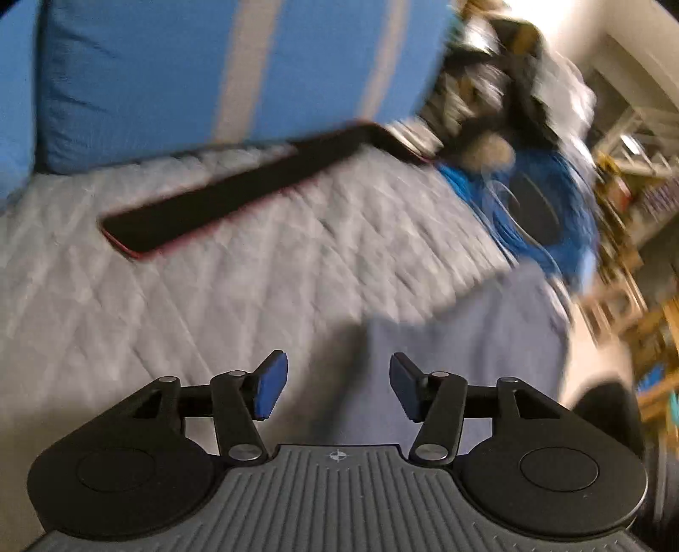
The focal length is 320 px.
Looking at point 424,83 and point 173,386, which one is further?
point 424,83

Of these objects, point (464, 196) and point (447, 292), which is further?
point (464, 196)

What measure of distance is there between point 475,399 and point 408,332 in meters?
0.177

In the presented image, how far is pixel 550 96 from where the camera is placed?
2.289 feet

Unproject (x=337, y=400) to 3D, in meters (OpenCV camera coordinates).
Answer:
(0.000, 0.085, 0.226)

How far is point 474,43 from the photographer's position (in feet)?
1.461

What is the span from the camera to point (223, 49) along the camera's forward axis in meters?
0.209

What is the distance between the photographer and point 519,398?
8.3 centimetres

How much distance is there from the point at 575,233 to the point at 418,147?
1.287ft

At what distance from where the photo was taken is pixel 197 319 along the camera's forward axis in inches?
8.34

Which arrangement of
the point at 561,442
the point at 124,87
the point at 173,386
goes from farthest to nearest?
the point at 124,87 > the point at 173,386 > the point at 561,442

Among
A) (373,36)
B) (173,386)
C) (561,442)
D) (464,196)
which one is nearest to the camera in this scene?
(561,442)

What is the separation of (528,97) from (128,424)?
0.795m

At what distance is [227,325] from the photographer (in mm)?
222

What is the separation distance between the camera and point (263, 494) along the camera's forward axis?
0.152 ft

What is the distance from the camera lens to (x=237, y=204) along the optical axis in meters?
0.278

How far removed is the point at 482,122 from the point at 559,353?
445mm

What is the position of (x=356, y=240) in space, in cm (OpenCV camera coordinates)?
(2.2, -5.0, 34.1)

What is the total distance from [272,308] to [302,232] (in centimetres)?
9.7

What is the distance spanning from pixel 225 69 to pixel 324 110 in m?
0.153

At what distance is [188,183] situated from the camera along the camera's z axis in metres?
0.261

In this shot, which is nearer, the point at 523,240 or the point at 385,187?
the point at 385,187

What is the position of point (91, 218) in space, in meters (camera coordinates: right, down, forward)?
(-0.194, -0.054, 0.190)
